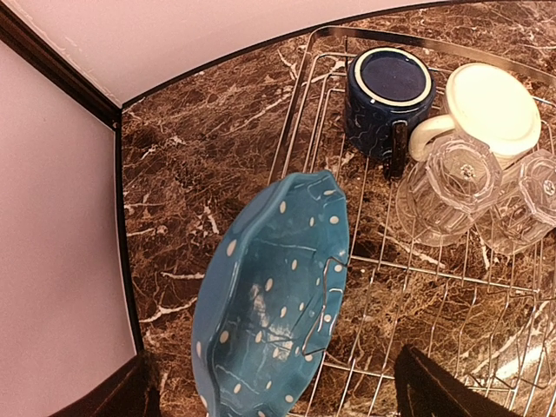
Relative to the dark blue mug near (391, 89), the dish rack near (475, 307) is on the right in the image.
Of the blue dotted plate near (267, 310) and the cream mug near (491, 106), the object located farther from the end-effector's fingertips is the cream mug.
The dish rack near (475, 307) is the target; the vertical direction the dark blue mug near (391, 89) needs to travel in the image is down.
